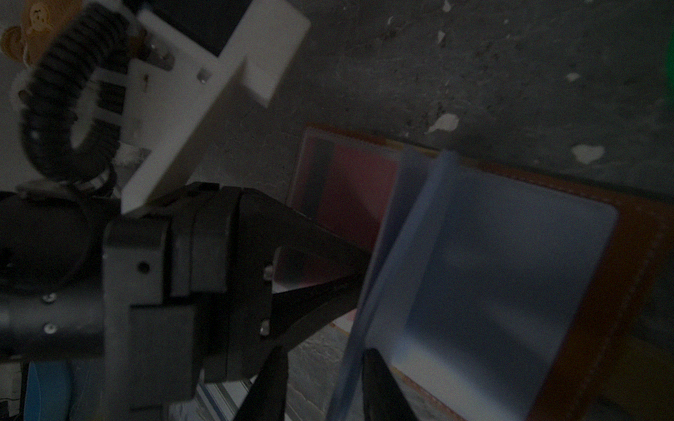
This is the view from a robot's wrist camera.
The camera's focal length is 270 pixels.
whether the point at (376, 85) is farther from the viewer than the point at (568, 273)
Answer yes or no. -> Yes.
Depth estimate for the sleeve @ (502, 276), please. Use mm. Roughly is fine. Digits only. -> 116
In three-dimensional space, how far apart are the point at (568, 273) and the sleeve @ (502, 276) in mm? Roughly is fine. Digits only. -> 21
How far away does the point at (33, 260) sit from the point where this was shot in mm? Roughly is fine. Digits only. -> 83
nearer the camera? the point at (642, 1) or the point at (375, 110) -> point at (642, 1)
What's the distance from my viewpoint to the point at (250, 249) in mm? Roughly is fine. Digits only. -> 98
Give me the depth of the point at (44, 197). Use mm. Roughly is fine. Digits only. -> 92
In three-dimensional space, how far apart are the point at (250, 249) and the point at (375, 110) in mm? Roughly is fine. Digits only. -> 97
